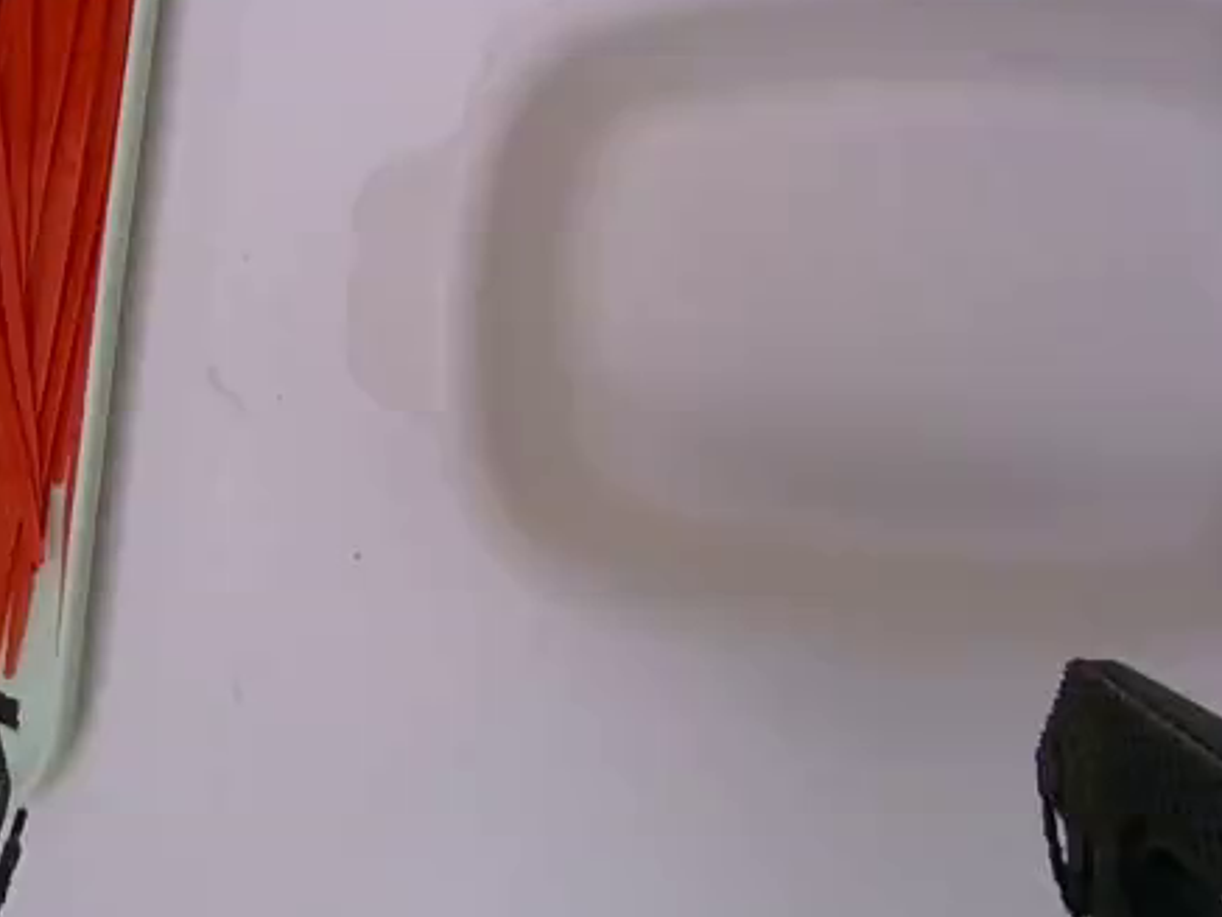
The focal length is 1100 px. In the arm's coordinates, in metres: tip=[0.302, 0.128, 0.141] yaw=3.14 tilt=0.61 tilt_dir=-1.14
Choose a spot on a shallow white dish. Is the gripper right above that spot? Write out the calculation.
Shallow white dish: at (913, 294)
Going straight down, the gripper lands at: (740, 544)
Error right in the image ≈ 0.042 m
Error up in the image ≈ 0.058 m
Image right, in the arm's axes = (cos(yaw), sin(yaw)) = (cos(3.14), sin(3.14)) = (-1.000, 0.002)
Image up, in the arm's axes = (-sin(yaw), cos(yaw)) = (-0.002, -1.000)
Move = error right × image right + error up × image up = 0.042 × (-1.000, 0.002) + 0.058 × (-0.002, -1.000) = (-0.042, -0.058) m
Target = tip + move = (0.302, 0.128) + (-0.042, -0.058) = (0.260, 0.070) m
Length of the move = √((-0.042)² + (-0.058)²) = 0.072 m
Lined up (within 0.02 m)? 0.072 ≥ 0.02, so no
